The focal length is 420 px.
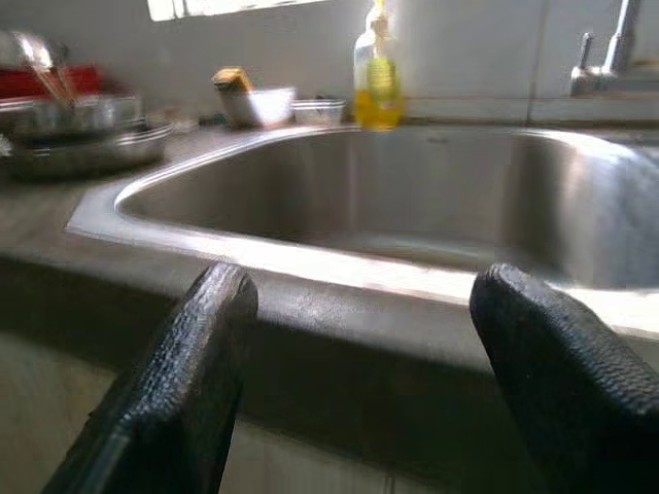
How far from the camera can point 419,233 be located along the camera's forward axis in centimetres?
64.2

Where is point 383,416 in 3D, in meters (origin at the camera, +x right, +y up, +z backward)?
(0.019, -0.062, -0.148)

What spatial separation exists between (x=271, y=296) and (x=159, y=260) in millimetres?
75

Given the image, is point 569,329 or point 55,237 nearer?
point 569,329

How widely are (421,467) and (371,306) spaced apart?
0.062 metres

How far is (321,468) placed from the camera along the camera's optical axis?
0.203 meters

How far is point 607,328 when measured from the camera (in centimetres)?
7.1

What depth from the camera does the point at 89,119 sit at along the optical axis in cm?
40.2

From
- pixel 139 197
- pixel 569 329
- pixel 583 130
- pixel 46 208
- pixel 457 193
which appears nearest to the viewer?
pixel 569 329

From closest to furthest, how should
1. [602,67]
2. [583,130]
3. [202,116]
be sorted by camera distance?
1. [602,67]
2. [583,130]
3. [202,116]

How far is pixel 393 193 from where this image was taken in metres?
0.635

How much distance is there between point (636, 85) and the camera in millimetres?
441

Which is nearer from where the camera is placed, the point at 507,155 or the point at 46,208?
the point at 46,208

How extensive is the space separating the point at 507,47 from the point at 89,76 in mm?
728

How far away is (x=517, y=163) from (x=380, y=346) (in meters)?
0.485

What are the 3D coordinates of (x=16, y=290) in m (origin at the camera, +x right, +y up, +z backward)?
(-0.182, -0.029, -0.242)

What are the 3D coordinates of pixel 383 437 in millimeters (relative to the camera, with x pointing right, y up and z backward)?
(20, -73, -153)

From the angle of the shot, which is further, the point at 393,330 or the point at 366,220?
the point at 366,220

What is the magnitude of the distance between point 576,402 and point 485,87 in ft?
2.005

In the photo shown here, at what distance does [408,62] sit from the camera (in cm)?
62.1

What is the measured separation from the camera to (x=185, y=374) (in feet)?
0.199

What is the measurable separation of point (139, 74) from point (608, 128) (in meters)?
0.837

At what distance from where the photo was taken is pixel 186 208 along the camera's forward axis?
42.2cm
